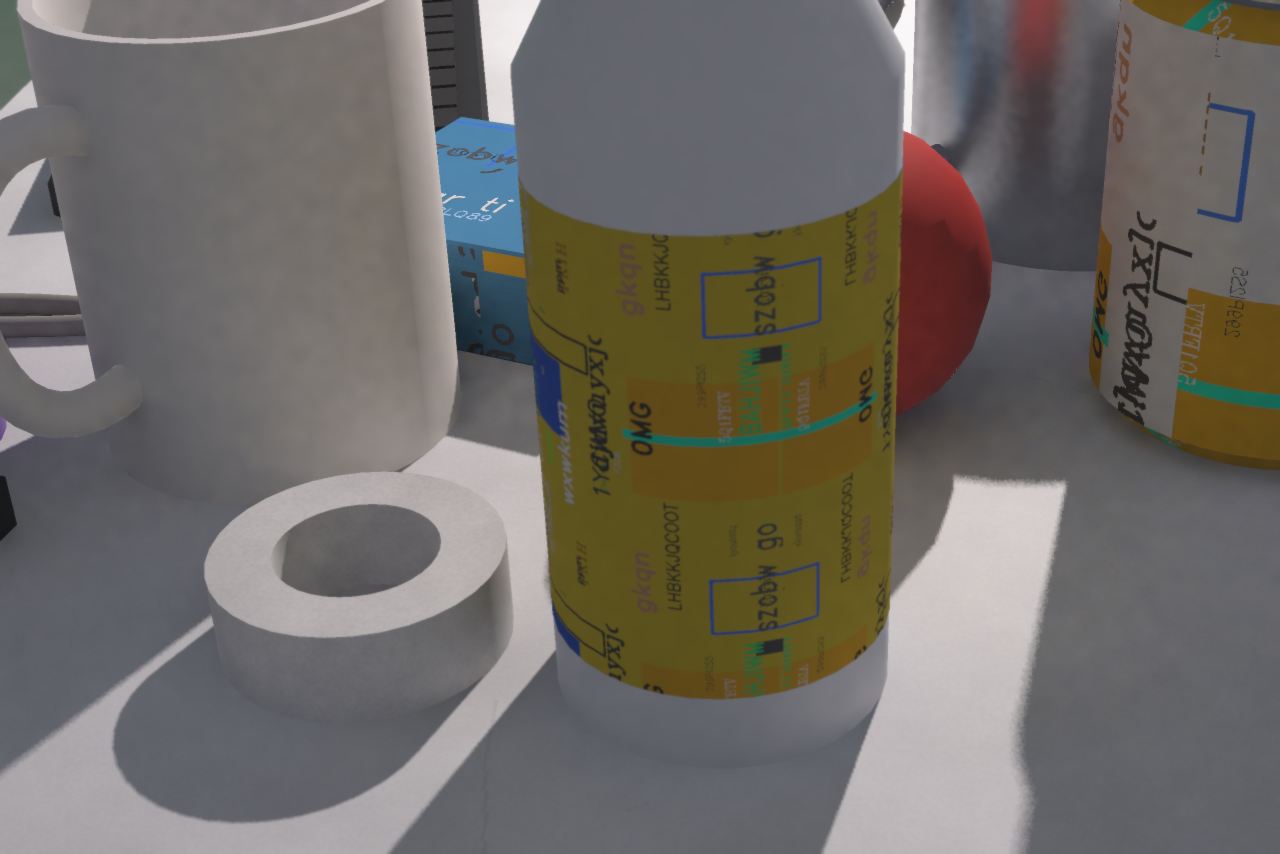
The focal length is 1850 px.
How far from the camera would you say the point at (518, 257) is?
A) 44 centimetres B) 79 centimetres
A
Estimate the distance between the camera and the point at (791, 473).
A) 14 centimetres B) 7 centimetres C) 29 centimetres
C
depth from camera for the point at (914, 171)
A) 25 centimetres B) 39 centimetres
B
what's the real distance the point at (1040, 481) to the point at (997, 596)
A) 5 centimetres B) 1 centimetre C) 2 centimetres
A
